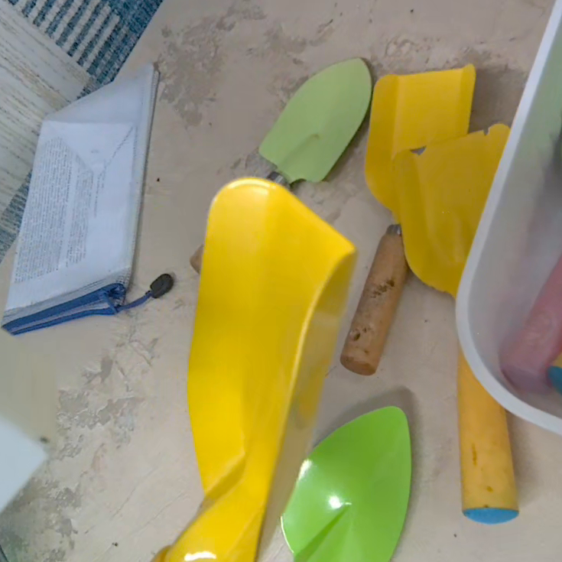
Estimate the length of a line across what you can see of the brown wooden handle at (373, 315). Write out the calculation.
Physical size ~ 8.4 cm
Endpoints: (355, 373), (401, 233)
Apparent size = sqrt((401 - 355)**2 + (373 - 233)**2) = 147 px
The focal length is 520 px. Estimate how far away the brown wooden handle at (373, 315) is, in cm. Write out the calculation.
Depth = focal length * physical size / apparent size = 520 * 8.4 / 147 = 29.7 cm
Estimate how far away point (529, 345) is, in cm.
25.0
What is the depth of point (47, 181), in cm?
53.9
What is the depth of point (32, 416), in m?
0.10
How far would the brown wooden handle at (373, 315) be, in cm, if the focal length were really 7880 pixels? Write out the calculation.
Depth = focal length * physical size / apparent size = 7880 * 8.4 / 147 = 450.3 cm
